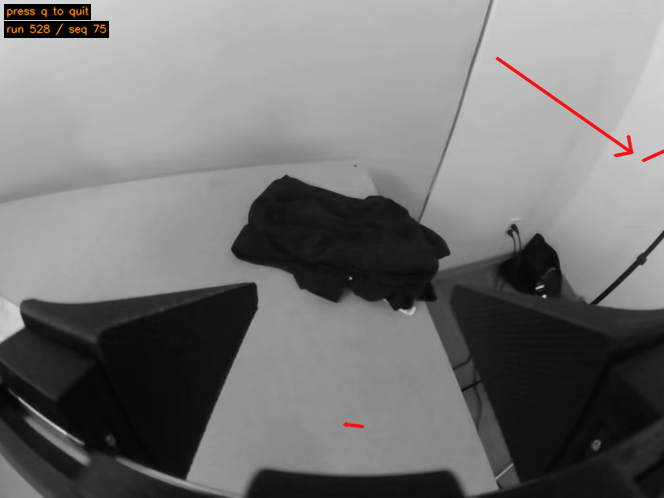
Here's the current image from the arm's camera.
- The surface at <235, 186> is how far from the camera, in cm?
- About 59.3 cm.
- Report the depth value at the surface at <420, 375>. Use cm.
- About 39.9 cm.
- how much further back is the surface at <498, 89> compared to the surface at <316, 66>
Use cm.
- About 12.6 cm.
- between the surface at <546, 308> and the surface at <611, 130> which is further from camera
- The surface at <611, 130>.
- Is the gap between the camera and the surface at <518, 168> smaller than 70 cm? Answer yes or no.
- No.
